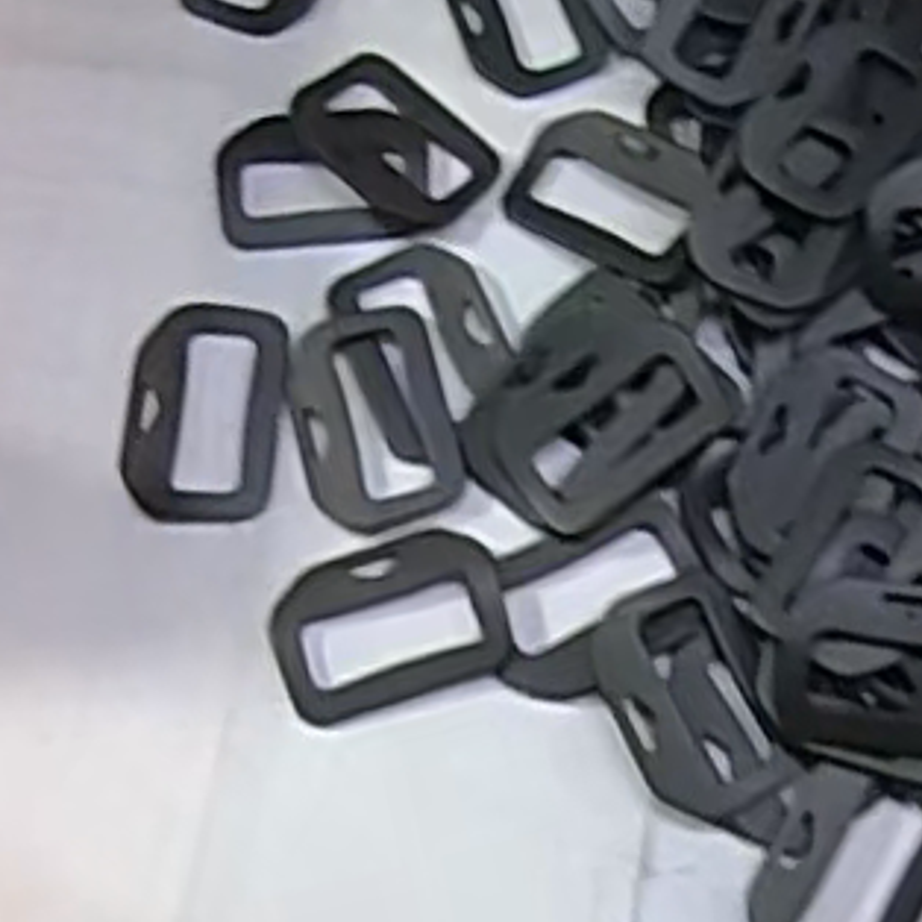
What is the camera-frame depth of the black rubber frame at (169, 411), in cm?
48.1
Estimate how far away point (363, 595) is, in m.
0.456
